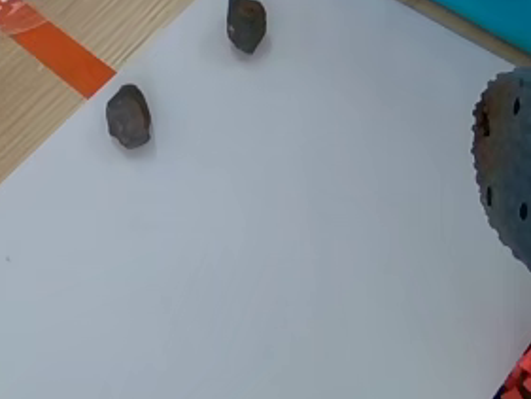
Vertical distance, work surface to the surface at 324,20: 0.0 centimeters
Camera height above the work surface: 30.3 centimeters
